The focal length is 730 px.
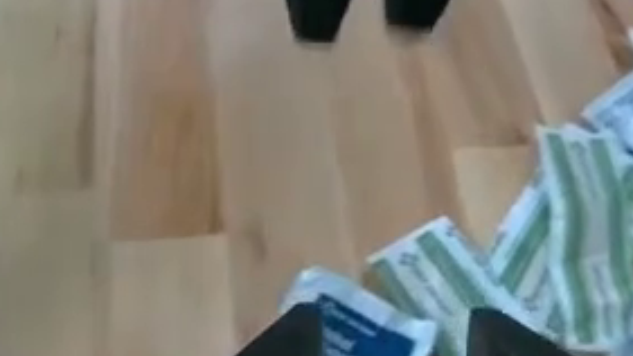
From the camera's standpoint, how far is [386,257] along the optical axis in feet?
0.845

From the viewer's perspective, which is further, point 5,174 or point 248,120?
point 248,120

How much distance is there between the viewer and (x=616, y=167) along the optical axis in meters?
0.288

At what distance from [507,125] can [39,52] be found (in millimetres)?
191

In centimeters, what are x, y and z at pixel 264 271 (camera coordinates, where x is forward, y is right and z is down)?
(25.1, -1.8, 3.2)

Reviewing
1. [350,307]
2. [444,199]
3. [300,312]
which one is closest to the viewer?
[300,312]

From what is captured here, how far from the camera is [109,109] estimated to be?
284 mm

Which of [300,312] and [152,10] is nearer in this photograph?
[300,312]

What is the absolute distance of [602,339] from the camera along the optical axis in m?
0.248

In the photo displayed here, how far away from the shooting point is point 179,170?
0.271 m

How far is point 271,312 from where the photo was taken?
9.54 inches

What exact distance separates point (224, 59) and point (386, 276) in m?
0.115

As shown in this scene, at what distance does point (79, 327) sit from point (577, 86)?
22.6 centimetres

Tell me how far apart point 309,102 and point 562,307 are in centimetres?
12.5

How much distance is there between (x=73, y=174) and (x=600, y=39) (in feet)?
0.785

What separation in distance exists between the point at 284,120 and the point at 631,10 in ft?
0.610

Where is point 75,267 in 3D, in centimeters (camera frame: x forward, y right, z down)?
(24.4, -8.0, 3.0)

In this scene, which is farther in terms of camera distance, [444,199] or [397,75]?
[397,75]

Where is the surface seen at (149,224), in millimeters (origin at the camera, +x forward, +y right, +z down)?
(257, -58, 16)

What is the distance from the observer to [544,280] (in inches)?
10.16

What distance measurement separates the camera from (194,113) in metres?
0.288

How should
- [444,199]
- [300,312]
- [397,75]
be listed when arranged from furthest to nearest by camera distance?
[397,75] → [444,199] → [300,312]

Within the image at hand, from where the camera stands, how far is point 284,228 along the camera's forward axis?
262 mm
